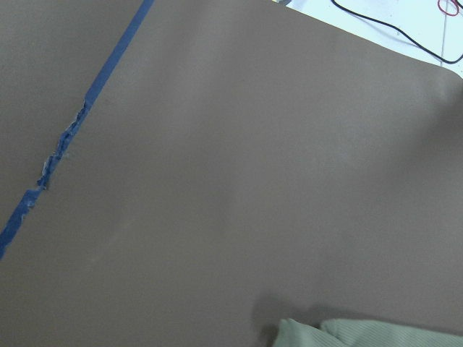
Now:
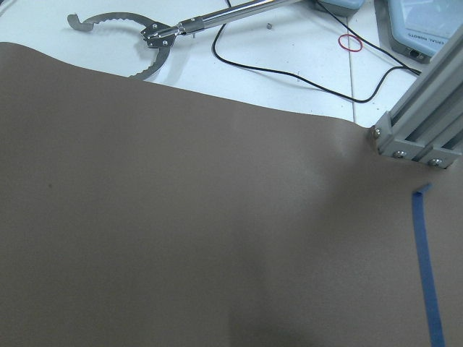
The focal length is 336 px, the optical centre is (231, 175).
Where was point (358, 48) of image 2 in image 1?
[454, 12]
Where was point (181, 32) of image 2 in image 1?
out of view
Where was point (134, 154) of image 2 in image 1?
[297, 68]
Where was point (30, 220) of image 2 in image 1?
[232, 101]
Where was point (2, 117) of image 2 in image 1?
[206, 24]
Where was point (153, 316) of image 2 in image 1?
[312, 175]
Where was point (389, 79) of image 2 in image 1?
out of view
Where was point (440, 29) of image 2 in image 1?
out of view
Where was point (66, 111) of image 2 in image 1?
[249, 28]
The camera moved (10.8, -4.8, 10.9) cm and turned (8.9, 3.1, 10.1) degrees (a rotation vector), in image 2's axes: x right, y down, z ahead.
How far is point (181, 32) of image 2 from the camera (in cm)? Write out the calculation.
Match in image 1: out of view, so can't triangulate
Estimated depth: about 45.4 cm
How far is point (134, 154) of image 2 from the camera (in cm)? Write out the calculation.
Match in image 1: (297, 68)
Lens distortion: small
Without the rotation = (297, 68) rotated by (-8.9, -3.1, -10.1) degrees = (262, 116)
Shift in x = 262 - 134 = 128 px
Pixels from centre = 262 - 231 = 31 px
Depth = (focal length * move right - pixels from centre * move ahead) / shift = (336 * 10.8 - 31 * 10.9) / 128 = (3628.8 - 337.9) / 128 = 3290.9 / 128 = 25.7 cm
